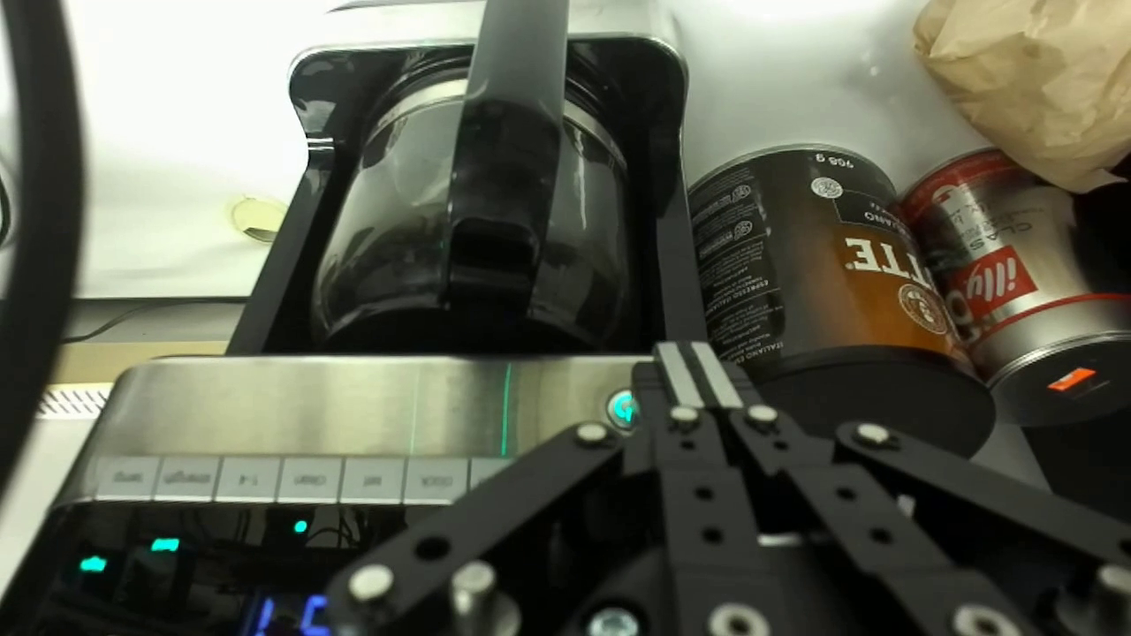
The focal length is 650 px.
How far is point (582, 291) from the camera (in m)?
0.26
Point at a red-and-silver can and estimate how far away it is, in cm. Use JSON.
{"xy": [1035, 288], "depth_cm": 33.6}
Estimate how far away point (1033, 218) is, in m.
0.36
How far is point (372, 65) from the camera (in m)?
0.33
